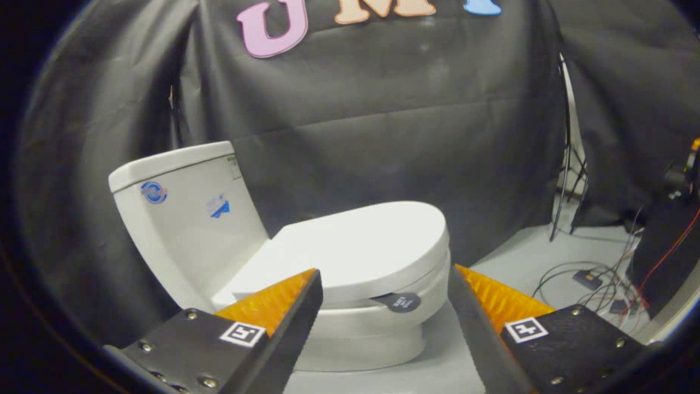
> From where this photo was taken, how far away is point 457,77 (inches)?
26.3 inches
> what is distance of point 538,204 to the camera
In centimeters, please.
91.0 centimeters
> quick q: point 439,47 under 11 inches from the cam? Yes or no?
No
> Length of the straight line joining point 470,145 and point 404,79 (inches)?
13.3 inches
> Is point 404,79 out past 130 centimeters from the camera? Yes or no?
No
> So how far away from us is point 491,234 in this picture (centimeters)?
88.0 centimeters
